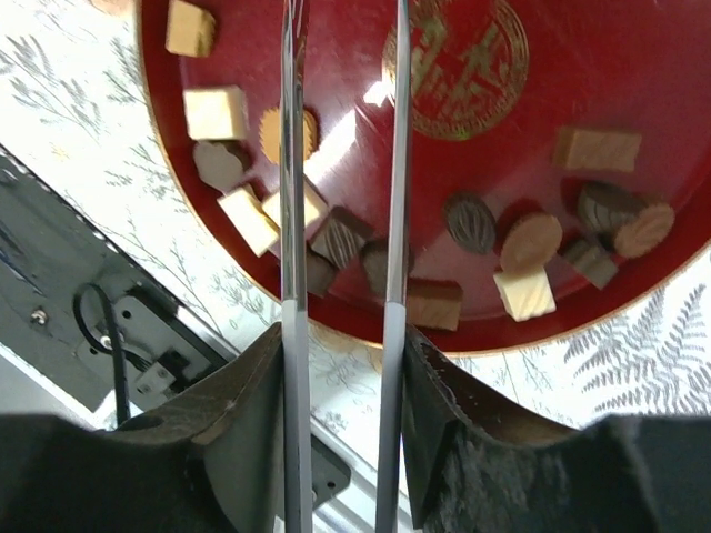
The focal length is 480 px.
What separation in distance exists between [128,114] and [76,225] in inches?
3.09

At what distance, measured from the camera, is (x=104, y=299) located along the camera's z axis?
30.3cm

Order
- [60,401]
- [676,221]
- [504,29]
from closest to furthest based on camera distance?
[504,29]
[676,221]
[60,401]

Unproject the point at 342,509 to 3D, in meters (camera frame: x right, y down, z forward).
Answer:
(-0.010, 0.180, 0.353)

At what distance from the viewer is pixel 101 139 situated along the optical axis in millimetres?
269

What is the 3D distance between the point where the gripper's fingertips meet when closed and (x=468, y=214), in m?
0.127

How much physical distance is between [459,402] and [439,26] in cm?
20.4

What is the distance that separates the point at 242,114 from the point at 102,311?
0.525ft

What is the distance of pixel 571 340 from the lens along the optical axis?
0.951 ft

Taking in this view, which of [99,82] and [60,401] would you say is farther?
[60,401]

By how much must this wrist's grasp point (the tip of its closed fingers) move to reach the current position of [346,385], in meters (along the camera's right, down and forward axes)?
(-0.003, 0.059, 0.167)

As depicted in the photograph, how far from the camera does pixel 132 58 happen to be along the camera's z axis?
252mm

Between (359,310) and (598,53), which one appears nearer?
(598,53)

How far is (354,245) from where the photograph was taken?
25.9 centimetres

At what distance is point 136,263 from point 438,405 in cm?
26.3

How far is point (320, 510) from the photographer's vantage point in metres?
0.353

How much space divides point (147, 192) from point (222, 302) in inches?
3.13

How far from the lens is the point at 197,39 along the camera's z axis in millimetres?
226

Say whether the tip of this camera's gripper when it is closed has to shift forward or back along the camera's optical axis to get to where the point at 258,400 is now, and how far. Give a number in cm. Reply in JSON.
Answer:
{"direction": "back", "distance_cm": 6.0}

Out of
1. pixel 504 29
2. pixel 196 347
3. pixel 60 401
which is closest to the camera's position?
pixel 504 29

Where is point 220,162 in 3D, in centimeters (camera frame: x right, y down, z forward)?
(-7.0, -5.4, 24.9)

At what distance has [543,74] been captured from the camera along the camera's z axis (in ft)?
0.773

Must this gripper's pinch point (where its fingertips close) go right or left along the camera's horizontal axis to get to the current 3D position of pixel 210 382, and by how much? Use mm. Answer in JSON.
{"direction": "left", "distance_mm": 25}

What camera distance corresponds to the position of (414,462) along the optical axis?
0.104 m

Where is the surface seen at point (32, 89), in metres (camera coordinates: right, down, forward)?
(-0.180, -0.098, 0.262)

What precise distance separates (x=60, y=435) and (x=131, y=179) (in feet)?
0.896

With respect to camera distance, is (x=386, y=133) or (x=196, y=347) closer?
(x=386, y=133)
